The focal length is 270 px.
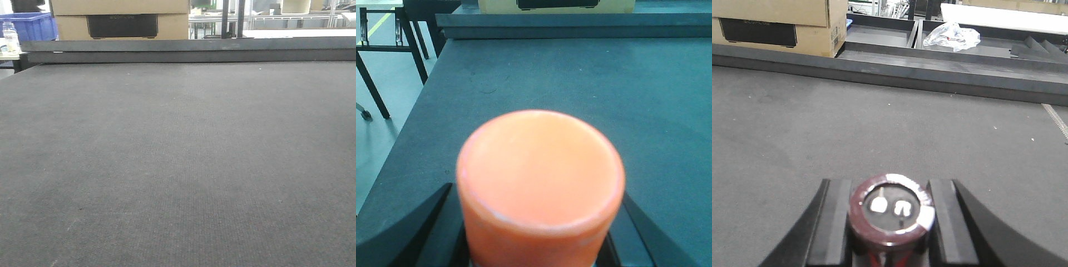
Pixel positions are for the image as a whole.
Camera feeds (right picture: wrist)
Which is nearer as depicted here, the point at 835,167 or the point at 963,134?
the point at 835,167

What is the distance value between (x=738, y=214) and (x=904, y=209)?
19.37 inches

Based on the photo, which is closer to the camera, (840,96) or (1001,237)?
(1001,237)

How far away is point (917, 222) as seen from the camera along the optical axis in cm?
8.7

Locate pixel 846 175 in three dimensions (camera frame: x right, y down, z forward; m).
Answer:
(-0.092, 0.109, 0.581)

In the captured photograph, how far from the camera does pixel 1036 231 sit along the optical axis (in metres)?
0.500

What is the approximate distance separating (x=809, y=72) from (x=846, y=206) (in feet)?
2.915

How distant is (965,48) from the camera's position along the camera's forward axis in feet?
4.931

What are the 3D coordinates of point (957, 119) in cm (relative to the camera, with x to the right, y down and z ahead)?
(19.8, -1.2, 79.0)

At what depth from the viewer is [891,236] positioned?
84 mm

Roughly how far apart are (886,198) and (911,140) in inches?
23.90

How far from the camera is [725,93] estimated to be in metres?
0.815

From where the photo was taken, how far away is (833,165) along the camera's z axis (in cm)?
60.4

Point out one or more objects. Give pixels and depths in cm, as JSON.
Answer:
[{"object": "smaller dark red cylinder", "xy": [891, 209], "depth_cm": 9.0}, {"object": "crumpled plastic bag", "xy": [951, 34], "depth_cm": 153.3}]

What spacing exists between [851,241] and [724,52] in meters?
0.989

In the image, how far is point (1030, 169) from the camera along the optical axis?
64.0 cm

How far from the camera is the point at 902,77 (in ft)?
2.971
